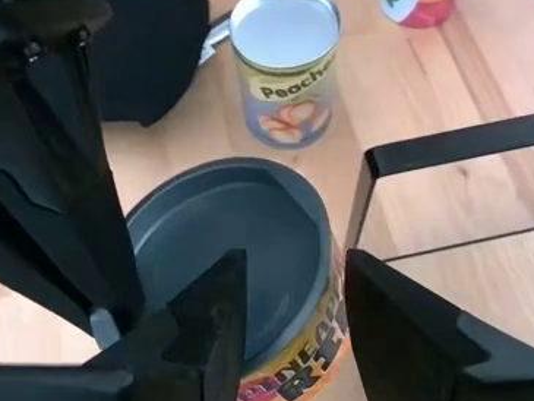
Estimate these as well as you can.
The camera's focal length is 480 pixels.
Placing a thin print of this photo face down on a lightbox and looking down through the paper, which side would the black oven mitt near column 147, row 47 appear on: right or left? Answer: right
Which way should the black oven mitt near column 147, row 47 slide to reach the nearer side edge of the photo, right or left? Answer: left
